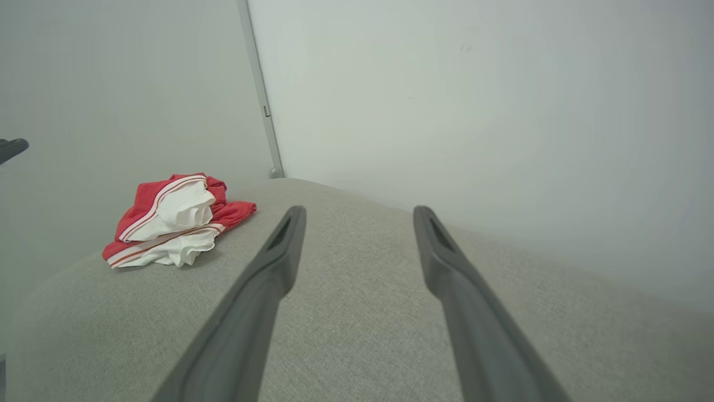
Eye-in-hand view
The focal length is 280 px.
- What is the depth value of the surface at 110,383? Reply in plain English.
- Close to 9.4 in.
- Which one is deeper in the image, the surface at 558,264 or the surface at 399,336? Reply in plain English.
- The surface at 558,264 is further.
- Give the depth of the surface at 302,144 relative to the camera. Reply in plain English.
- The camera is 36.1 in from the surface at 302,144.
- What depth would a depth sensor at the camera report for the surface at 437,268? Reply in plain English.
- I'd say 3.2 in.
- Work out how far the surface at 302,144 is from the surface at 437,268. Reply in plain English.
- Looks like 34.7 in.
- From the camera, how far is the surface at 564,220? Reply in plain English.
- Its depth is about 19.0 in.
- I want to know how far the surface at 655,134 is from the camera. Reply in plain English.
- 14.3 in, roughly.
